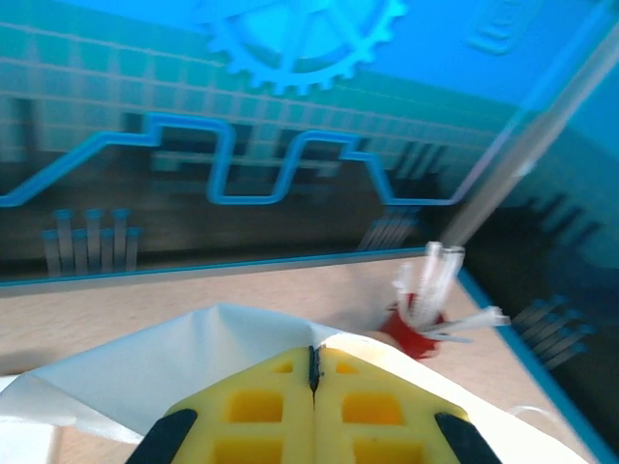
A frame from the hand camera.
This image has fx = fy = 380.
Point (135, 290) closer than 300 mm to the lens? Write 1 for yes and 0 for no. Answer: 0
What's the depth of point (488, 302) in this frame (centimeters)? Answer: ~94.0 cm.
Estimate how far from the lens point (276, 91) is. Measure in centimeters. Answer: ~52.6 cm.
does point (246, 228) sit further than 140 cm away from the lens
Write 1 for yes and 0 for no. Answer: 0
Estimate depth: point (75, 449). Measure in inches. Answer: ~17.4 in.
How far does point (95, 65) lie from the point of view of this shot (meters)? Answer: ~0.414 m.
